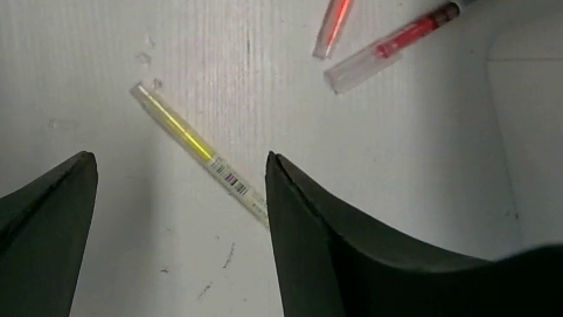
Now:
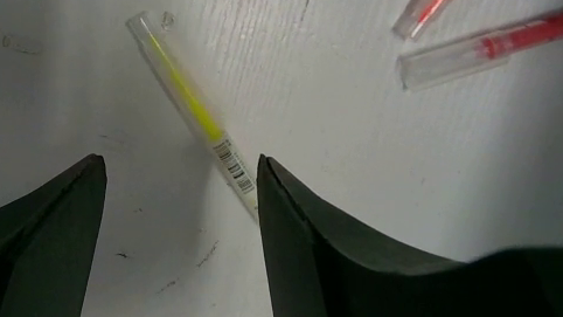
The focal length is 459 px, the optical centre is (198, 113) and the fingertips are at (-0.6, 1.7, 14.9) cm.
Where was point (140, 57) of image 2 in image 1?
[144, 113]
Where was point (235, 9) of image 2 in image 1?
[201, 67]
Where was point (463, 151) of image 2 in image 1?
[396, 129]
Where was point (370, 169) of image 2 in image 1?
[332, 158]
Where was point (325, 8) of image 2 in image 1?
[262, 52]
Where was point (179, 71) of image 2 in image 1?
[173, 116]
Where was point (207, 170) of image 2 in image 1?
[210, 185]
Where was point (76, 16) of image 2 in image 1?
[95, 96]
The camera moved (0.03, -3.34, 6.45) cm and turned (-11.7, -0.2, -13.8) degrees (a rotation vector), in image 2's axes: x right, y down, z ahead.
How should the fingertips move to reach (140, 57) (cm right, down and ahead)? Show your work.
Same point in image 1: (144, 113)
Lens distortion: small
Corrected for the turn = (144, 113) rotated by (11.7, 0.2, 13.8) degrees = (157, 6)
Parallax in y = 6 - 57 = -51 px
Pixels from centre = 6 - 113 = -107 px
Depth = (focal length * move down - pixels from centre * move ahead) / parallax = (459 * (-3.34) - (-107) * 6.45) / (-51) = (-1533.06 - (-690.15)) / (-51) = -842.91 / (-51) = 16.5 cm
Right of the camera = (x - centre x) * depth / focal length = (140 - 198) * 16.5 / 459 = -2.1 cm
Down from the camera = (y - centre y) * depth / focal length = (57 - 113) * 16.5 / 459 = -2.0 cm
From the fingertips = (right, down, depth) - fingertips = (-2.1, -2.0, 16.5) - (-0.6, 1.7, 14.9) = (-1.5, -3.7, 1.6) cm
Would closing now pinch that exact spot? no
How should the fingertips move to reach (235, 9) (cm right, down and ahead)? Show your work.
Same point in image 1: (201, 67)
Lens distortion: small
Corrected for the turn = (201, 67) rotated by (11.7, 0.2, 13.8) degrees = (226, -28)
Parallax in y = -28 - 9 = -37 px
Pixels from centre = -28 - 113 = -141 px
Depth = (focal length * move down - pixels from centre * move ahead) / parallax = (459 * (-3.34) - (-141) * 6.45) / (-37) = (-1533.06 - (-909.45)) / (-37) = -623.61 / (-37) = 16.9 cm
Right of the camera = (x - centre x) * depth / focal length = (235 - 198) * 16.9 / 459 = 1.4 cm
Down from the camera = (y - centre y) * depth / focal length = (9 - 113) * 16.9 / 459 = -3.8 cm
From the fingertips = (right, down, depth) - fingertips = (1.4, -3.8, 16.9) - (-0.6, 1.7, 14.9) = (2.0, -5.5, 2.0) cm
Would closing now pinch that exact spot? no
